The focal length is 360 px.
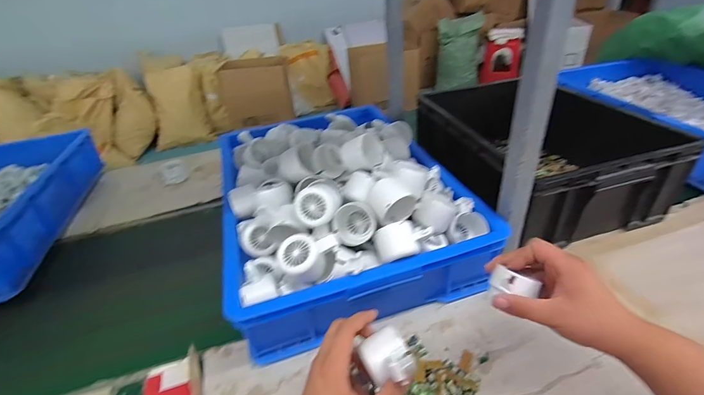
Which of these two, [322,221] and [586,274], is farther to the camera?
[322,221]

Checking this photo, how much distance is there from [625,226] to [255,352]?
70.3cm

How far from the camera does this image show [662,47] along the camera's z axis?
1.176m

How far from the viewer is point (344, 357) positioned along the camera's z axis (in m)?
0.372

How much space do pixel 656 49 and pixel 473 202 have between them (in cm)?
114.5

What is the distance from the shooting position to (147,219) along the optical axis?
886 millimetres

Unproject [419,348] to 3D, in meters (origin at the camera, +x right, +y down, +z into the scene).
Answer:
(0.097, 0.216, 0.507)

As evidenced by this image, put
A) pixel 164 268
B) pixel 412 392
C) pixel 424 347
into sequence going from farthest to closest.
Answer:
pixel 164 268
pixel 424 347
pixel 412 392

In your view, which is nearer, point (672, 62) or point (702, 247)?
point (702, 247)

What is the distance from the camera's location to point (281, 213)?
0.521 metres

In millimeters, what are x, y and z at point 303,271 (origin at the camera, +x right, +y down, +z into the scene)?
(-63, 95, 461)

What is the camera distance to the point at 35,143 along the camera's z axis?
106.4 centimetres

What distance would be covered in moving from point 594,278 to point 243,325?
411mm

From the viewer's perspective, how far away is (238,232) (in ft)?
1.906

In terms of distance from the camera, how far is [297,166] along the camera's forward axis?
1.951 feet

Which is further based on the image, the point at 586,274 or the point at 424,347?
the point at 424,347

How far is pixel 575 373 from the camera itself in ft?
1.523

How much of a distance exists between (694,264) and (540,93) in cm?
47.3

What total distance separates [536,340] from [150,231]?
2.831 feet

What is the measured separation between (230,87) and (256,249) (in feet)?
8.067

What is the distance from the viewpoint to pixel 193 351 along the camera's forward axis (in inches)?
20.29

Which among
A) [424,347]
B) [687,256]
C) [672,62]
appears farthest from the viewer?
[672,62]

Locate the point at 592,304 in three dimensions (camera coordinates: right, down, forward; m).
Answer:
(0.244, 0.108, 0.358)
